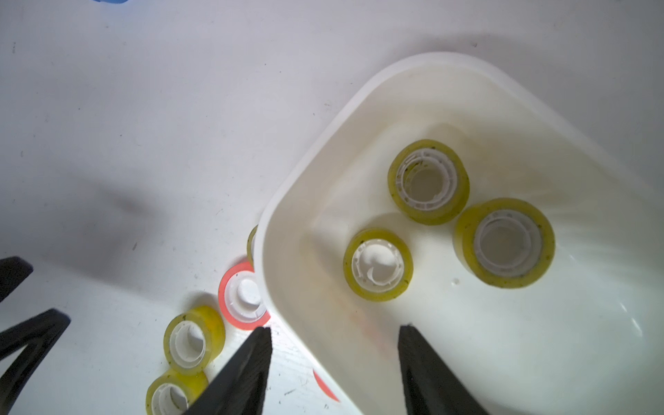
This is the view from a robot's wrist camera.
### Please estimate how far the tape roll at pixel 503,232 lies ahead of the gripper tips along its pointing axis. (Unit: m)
Counting only the direction the gripper points, the tape roll at pixel 503,232 is ahead of the jaw tips by 0.056 metres.

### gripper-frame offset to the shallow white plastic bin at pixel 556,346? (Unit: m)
The hand-frame displacement from the fingertips to the shallow white plastic bin at pixel 556,346 is 0.154 metres right, 0.066 metres down and 0.042 metres forward.

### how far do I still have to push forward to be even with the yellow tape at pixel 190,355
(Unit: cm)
Counting only the direction the gripper points, the yellow tape at pixel 190,355 is ahead of the jaw tips by 6.2 centimetres.

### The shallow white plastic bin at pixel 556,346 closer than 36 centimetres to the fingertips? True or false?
true

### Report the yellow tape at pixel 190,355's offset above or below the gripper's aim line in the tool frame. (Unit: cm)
The up/down move of the end effector in its own frame that lines it up with the yellow tape at pixel 190,355 is 11.0 centimetres down.

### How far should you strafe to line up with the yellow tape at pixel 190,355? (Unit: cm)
To be in line with the yellow tape at pixel 190,355, the fingertips should slide 12.4 centimetres left.

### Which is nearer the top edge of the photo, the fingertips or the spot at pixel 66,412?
The fingertips are nearer the top of the photo than the spot at pixel 66,412.

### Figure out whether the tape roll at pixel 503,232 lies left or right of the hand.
Relative to the gripper, the tape roll at pixel 503,232 is on the right.

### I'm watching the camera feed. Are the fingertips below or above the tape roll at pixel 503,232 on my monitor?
In the image, the fingertips are below the tape roll at pixel 503,232.

